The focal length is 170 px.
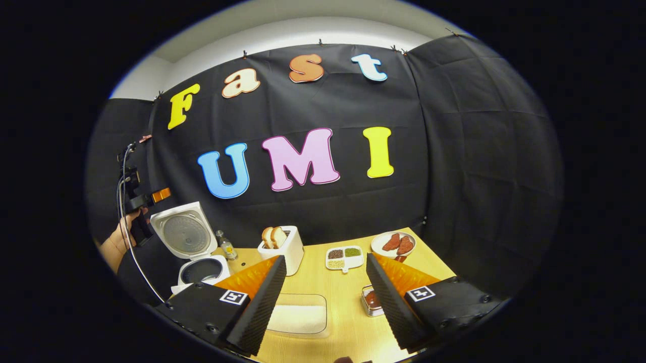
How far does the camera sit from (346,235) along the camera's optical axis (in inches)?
34.61

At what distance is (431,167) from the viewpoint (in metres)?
0.84

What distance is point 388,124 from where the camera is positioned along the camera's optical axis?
78.3 cm

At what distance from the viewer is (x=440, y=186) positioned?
2.577 feet

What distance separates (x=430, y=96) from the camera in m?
0.70

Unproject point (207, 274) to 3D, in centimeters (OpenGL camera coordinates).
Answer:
(-48.5, -42.2, -44.3)

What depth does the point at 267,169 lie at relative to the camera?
0.78m

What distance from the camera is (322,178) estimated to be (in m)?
0.81

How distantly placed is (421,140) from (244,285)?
3.448 feet

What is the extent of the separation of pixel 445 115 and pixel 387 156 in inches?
19.14

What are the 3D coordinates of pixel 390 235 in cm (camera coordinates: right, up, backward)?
(31.9, -26.8, -69.0)

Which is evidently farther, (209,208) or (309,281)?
(209,208)

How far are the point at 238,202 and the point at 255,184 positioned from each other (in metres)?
0.16

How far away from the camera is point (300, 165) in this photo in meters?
0.79

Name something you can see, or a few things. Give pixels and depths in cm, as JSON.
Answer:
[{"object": "rice cooker", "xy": [194, 252], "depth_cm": 47.0}]

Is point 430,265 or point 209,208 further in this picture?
point 209,208

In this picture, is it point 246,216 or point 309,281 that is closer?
point 309,281

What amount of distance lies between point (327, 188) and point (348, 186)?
4.32 inches
